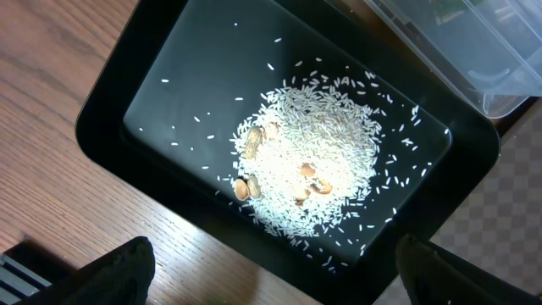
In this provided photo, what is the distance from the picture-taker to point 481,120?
0.642 feet

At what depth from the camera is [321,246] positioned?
0.840ft

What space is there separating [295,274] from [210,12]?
0.745 feet

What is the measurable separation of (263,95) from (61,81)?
17.7cm

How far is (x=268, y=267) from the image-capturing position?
0.219 metres

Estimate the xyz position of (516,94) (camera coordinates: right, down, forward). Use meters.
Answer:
(0.191, -0.046, 0.214)

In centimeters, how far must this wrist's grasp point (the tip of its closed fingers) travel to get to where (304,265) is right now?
17.6

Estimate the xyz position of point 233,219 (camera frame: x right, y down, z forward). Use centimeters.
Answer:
(-3.6, 5.9, 24.8)

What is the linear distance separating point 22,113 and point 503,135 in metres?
0.420

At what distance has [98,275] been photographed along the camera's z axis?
67mm

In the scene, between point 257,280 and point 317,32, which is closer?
point 317,32

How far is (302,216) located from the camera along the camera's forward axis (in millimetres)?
250

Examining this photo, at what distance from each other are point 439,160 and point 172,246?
25.7 cm

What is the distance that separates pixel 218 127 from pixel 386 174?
152mm

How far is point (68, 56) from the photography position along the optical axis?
0.764 ft

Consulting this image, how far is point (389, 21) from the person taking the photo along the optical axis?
21.2 cm

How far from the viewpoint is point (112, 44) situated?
0.230 metres

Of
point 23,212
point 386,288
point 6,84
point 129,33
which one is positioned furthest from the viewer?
point 23,212

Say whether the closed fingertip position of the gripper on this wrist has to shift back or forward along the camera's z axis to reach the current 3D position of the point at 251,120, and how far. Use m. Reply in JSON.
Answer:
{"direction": "forward", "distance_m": 0.139}

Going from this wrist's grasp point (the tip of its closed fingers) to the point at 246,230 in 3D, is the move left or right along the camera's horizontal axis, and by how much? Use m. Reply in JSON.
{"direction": "left", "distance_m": 0.023}

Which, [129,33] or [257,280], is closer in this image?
[129,33]

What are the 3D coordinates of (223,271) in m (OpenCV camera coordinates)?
(-0.049, 0.116, 0.269)

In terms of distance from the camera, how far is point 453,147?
0.232 meters

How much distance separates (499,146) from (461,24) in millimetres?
99

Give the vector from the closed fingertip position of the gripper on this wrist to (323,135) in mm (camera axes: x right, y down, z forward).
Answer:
(44, -48, 138)

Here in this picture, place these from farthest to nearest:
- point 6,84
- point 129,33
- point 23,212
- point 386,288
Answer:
1. point 23,212
2. point 6,84
3. point 386,288
4. point 129,33

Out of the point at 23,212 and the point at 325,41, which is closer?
the point at 325,41
